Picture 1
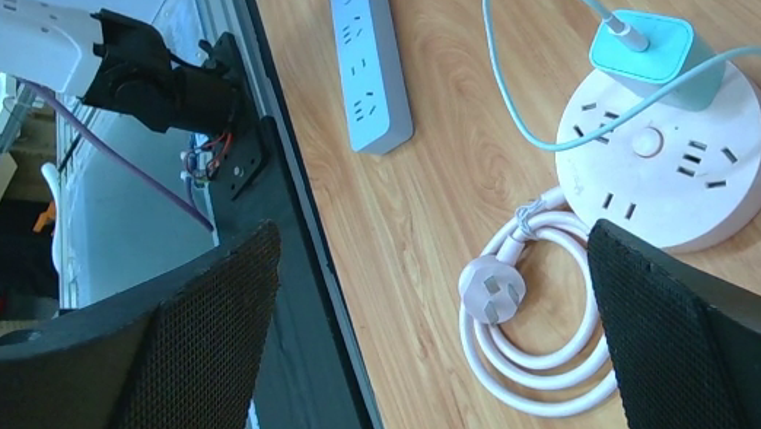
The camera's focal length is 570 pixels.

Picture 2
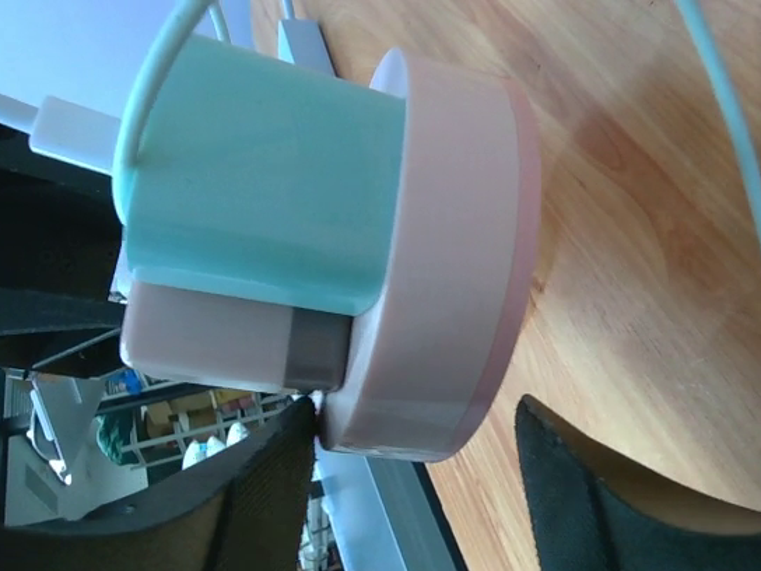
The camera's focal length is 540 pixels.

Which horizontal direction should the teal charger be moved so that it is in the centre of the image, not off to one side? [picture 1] left
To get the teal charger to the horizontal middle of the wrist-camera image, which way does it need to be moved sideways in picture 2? right
